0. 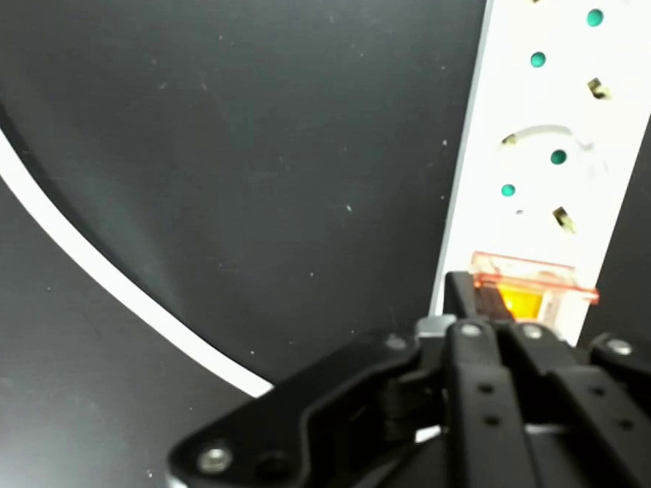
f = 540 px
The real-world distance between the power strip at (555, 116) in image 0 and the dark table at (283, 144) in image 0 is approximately 10.0 cm.
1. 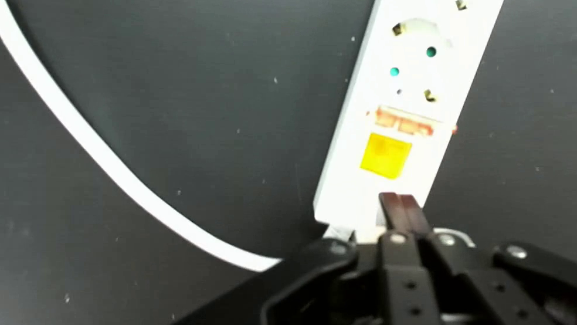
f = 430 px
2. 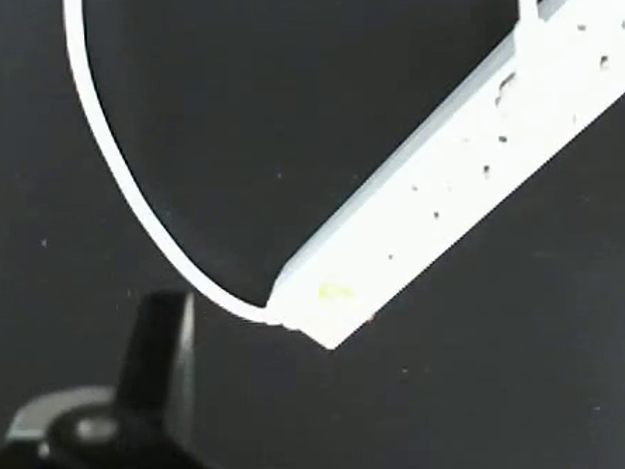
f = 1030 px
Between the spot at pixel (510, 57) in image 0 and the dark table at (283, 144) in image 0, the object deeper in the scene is the dark table at (283, 144) in image 0.
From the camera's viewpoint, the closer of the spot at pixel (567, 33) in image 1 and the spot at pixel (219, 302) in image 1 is the spot at pixel (219, 302) in image 1.
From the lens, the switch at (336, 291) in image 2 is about 59.4 cm away.
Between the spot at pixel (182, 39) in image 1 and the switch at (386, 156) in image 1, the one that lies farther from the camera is the spot at pixel (182, 39) in image 1.
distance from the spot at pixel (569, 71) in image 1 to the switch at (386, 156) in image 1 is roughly 11.1 cm
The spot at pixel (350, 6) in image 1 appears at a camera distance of 21.6 cm.
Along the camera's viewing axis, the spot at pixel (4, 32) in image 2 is 58.9 cm out.
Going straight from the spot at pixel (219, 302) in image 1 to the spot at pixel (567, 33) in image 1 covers 21.6 cm.
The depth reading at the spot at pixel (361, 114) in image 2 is 56.0 cm.
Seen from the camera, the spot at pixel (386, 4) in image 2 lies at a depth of 51.7 cm.
